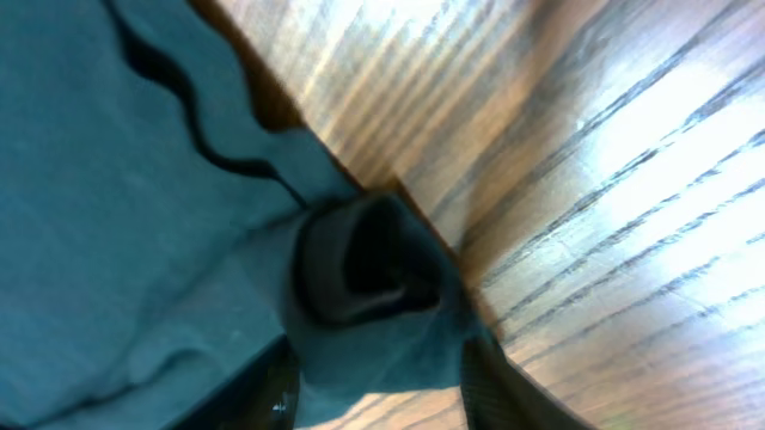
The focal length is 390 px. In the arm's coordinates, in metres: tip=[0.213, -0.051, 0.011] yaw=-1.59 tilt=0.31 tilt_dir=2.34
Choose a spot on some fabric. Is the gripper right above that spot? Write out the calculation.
Fabric: at (187, 219)
Going straight down, the gripper lands at: (383, 335)
Gap right in the image ≈ -0.058 m
Gap up in the image ≈ 0.019 m
Image right, in the arm's axes = (cos(yaw), sin(yaw)) = (cos(-1.59), sin(-1.59)) = (-0.019, -1.000)
Image up, in the arm's axes = (-sin(yaw), cos(yaw)) = (1.000, -0.019)
Move = gap right × image right + gap up × image up = -0.058 × (-0.019, -1.000) + 0.019 × (1.000, -0.019) = (0.020, 0.058) m
Goal = tip + move = (0.213, -0.051) + (0.020, 0.058) = (0.233, 0.007) m
Distance to move = √(0.020² + 0.058²) = 0.061 m
Lined up (within 0.02 m)? 0.061 ≥ 0.02, so no
